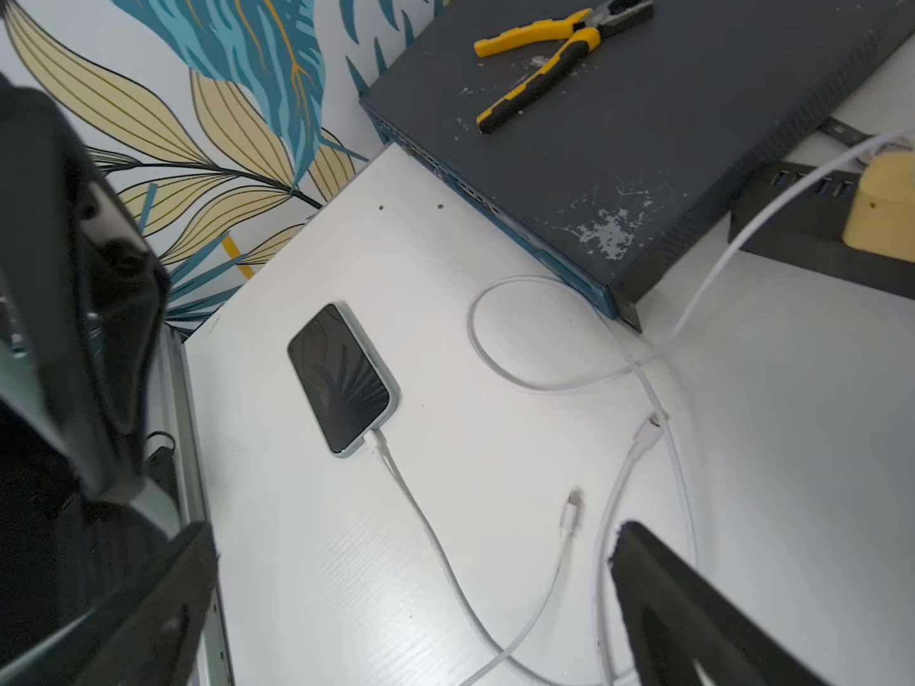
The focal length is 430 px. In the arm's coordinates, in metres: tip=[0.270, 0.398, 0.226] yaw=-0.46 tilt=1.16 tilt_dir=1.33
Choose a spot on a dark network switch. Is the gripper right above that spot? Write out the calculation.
Dark network switch: pixel (669, 123)
Where the gripper would land: (574, 606)
Gap right in the picture ≈ 0.134 m
Gap up in the picture ≈ 0.270 m
Picture right, in the arm's axes = (cos(yaw), sin(yaw)) = (cos(-0.46), sin(-0.46)) = (0.896, -0.444)
Picture up, in the arm's axes = (-sin(yaw), cos(yaw)) = (0.444, 0.896)
Move = gap right · picture right + gap up · picture up = 0.134 · (0.896, -0.444) + 0.270 · (0.444, 0.896) = (0.240, 0.182) m
New position = tip + move = (0.270, 0.398) + (0.240, 0.182) = (0.510, 0.580) m
Length of the move = √(0.240² + 0.182²) = 0.301 m
Lined up (within 0.02 m)? 0.301 ≥ 0.02, so no
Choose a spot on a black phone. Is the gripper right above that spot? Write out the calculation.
Black phone: pixel (343, 379)
Where the gripper would land: (574, 606)
Gap right in the picture ≈ -0.174 m
Gap up in the picture ≈ 0.167 m
Picture right, in the arm's axes = (cos(yaw), sin(yaw)) = (cos(-0.46), sin(-0.46)) = (0.896, -0.444)
Picture up, in the arm's axes = (-sin(yaw), cos(yaw)) = (0.444, 0.896)
Move = gap right · picture right + gap up · picture up = -0.174 · (0.896, -0.444) + 0.167 · (0.444, 0.896) = (-0.082, 0.227) m
New position = tip + move = (0.270, 0.398) + (-0.082, 0.227) = (0.188, 0.625) m
Length of the move = √((-0.082)² + 0.227²) = 0.241 m
Lined up (within 0.02 m)? 0.241 ≥ 0.02, so no
